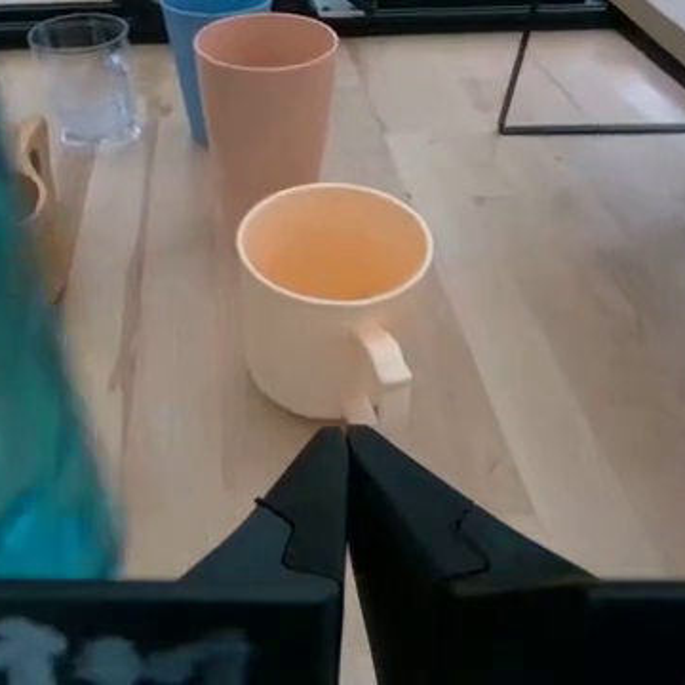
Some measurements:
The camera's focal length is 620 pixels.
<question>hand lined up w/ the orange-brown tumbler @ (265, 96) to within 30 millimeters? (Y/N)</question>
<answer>N.</answer>
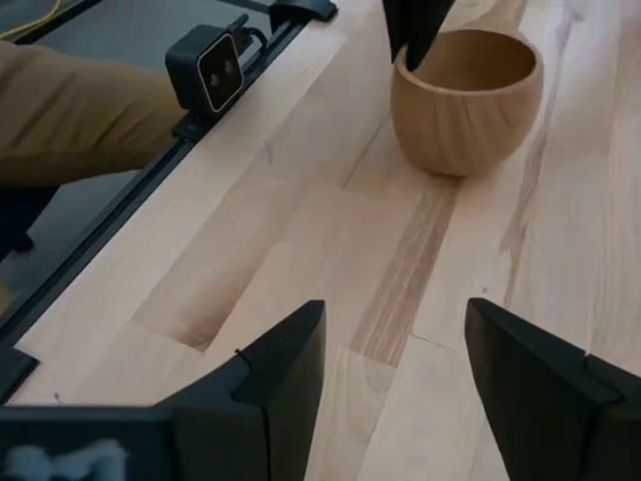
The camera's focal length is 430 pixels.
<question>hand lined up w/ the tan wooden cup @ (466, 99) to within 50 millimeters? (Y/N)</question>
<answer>N.</answer>
